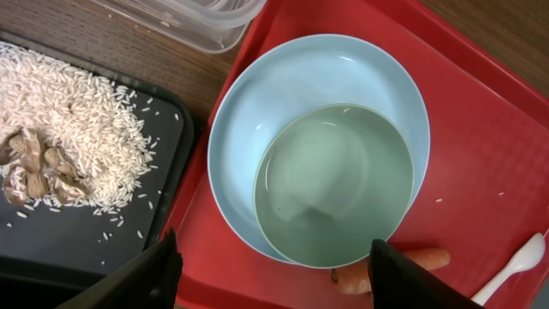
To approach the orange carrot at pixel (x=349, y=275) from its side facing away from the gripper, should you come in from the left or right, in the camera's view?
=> Right.
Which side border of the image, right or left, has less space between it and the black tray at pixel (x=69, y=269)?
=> Left.
